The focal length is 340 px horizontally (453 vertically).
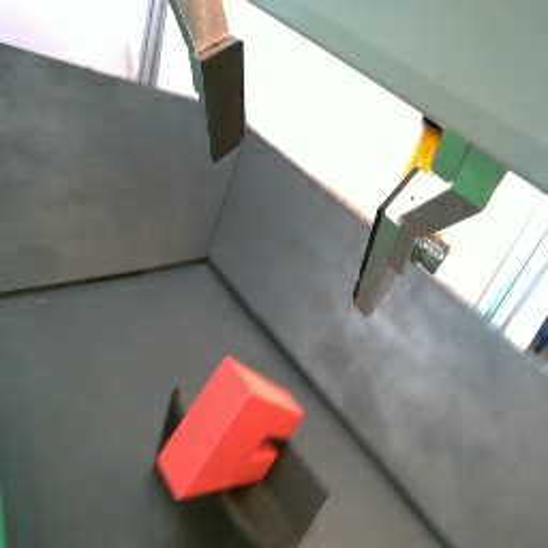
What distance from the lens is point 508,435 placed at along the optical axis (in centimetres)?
39.1

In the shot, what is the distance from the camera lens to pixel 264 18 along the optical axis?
0.74 meters

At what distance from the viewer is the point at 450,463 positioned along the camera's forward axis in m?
0.39

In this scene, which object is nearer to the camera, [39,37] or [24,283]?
[24,283]

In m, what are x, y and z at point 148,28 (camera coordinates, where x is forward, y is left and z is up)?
(0.899, 0.322, 0.502)

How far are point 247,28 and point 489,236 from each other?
23.74 inches

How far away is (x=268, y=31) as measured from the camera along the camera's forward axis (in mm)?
739

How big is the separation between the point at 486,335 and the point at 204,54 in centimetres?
45.8

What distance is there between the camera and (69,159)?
0.41 meters

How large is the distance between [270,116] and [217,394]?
0.63m

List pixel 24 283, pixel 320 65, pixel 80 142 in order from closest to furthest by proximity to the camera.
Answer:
pixel 24 283, pixel 80 142, pixel 320 65

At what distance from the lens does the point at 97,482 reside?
27.1cm

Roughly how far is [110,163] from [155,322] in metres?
0.17

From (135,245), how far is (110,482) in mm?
253

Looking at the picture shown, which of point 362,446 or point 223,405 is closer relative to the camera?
point 223,405

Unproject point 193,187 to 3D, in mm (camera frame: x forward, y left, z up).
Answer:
(547, 121, 109)

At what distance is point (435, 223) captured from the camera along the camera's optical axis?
10.5 cm

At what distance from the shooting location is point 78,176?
0.41 m

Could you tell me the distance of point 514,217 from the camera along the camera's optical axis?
489 millimetres

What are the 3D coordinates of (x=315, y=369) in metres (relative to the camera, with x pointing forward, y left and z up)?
(0.459, -0.066, -0.095)

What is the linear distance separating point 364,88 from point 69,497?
622 mm

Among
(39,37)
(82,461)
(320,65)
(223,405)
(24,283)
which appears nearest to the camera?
(223,405)

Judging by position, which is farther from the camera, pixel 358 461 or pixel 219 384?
pixel 358 461
